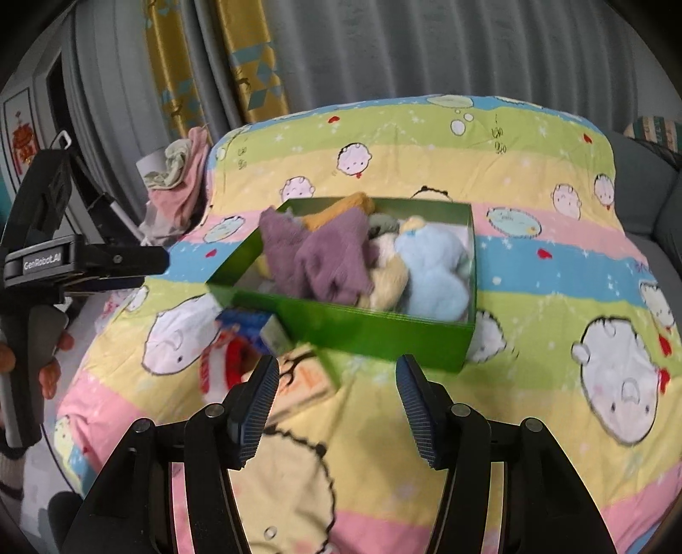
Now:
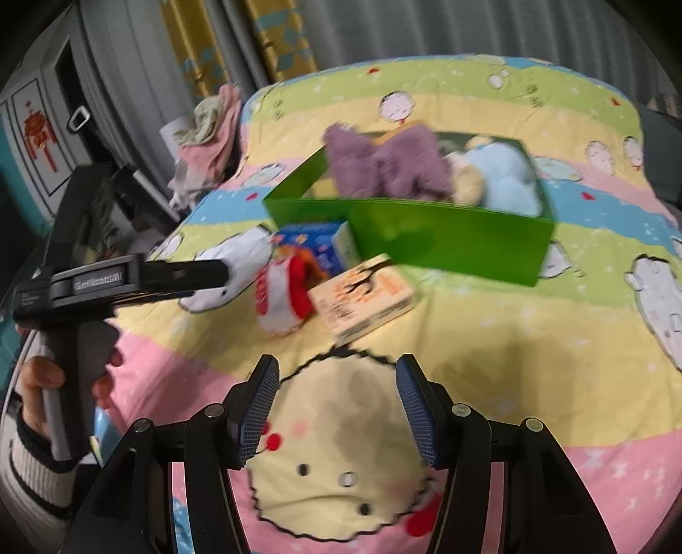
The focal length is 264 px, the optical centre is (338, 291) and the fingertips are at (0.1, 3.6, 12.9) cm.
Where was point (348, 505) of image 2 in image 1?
[268, 551]
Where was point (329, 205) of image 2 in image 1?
[258, 298]
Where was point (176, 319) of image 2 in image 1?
[140, 379]
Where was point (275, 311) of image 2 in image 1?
[214, 392]
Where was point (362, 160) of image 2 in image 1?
[294, 247]
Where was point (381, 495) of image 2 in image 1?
[291, 548]
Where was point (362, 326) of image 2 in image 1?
[284, 412]
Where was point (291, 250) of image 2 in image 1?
[230, 335]
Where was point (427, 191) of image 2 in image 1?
[346, 289]
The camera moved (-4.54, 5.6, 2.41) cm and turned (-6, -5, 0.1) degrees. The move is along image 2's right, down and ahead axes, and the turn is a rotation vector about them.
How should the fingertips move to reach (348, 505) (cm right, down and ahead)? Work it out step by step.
Same point in image 1: (268, 551)
Lens distortion: too large to triangulate
Depth ≈ 11.4 cm
Right of the camera ≈ 0.6 cm
Down from the camera ≈ 12.2 cm
From the fingertips = (right, down, depth) - fingertips = (0.6, 12.2, 11.4) - (0.1, 3.6, 12.9) = (0.5, 8.6, -1.5) cm
Would closing now pinch that exact spot? no
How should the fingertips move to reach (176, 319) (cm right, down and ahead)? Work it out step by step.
Same point in image 1: (140, 379)
Lens distortion: too large to triangulate
Depth ≈ 28.2 cm
Right of the camera ≈ -20.2 cm
Down from the camera ≈ 3.5 cm
From the fingertips = (right, down, depth) - fingertips = (-20.2, 3.5, 28.2) - (0.1, 3.6, 12.9) = (-20.3, -0.1, 15.3) cm
Would closing now pinch that exact spot? no
